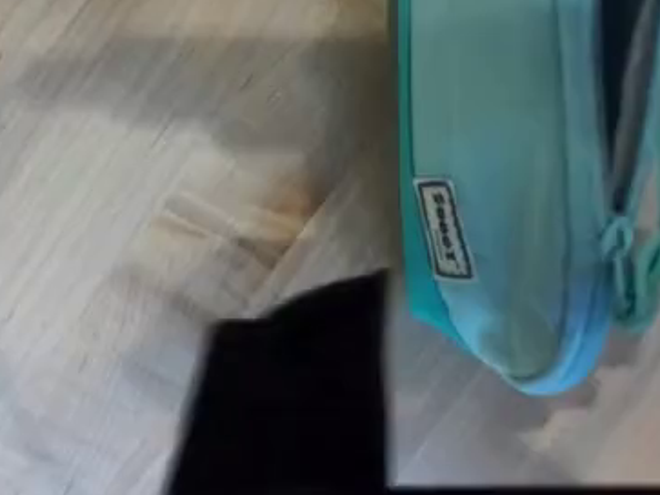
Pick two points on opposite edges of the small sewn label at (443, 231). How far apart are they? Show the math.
Actual span ≈ 3.4 cm
Opposite edges: (430, 179), (455, 279)
Span in the image = sqrt((455 - 430)^2 + (279 - 179)^2) = 103 px
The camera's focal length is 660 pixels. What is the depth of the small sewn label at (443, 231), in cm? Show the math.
Depth = focal length * actual span / span in the image = 660 * 3.4 / 103 = 21.8 cm
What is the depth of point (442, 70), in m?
0.211
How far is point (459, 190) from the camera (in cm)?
20.8
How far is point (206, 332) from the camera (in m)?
0.252
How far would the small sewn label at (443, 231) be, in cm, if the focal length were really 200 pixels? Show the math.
Depth = focal length * actual span / span in the image = 200 * 3.4 / 103 = 6.6 cm
